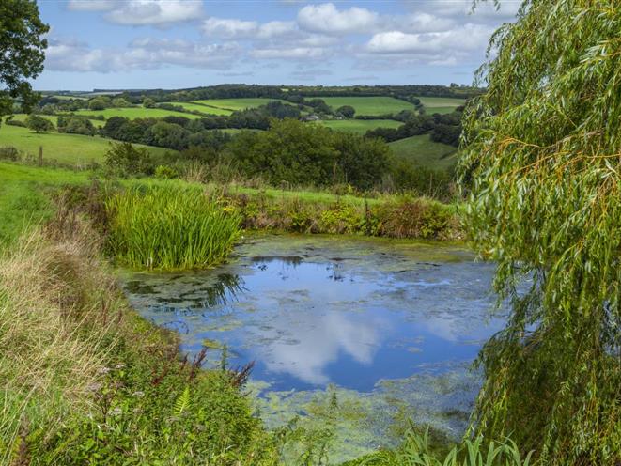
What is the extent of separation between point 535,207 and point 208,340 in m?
5.91

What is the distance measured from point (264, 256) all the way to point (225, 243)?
118cm

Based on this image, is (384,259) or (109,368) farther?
(384,259)

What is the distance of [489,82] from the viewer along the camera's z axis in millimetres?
6898

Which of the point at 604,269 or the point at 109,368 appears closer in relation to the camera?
the point at 604,269

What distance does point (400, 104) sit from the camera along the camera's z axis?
75.5 metres

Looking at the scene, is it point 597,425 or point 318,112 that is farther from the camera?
point 318,112

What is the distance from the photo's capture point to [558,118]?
5.37m

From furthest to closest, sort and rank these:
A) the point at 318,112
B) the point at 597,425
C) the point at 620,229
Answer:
the point at 318,112 → the point at 597,425 → the point at 620,229

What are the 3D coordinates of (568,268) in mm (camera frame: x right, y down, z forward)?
(1811, 247, 4769)

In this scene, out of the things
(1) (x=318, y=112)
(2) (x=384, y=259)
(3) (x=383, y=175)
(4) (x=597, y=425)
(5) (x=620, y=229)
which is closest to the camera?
(5) (x=620, y=229)

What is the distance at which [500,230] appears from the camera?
16.4 feet

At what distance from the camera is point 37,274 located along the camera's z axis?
7.73m

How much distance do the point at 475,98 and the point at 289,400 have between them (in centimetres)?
387

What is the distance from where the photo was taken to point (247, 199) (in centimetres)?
1888

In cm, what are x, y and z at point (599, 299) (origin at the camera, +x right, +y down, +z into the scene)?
(203, 46, 478)

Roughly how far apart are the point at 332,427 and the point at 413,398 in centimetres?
129

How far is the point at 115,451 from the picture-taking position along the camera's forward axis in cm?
450

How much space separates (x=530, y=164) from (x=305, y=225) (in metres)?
13.4

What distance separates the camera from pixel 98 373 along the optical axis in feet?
19.5

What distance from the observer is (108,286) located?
10.1 m

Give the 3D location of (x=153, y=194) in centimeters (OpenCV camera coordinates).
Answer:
(-346, -86, 1505)

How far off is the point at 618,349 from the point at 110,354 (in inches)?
190
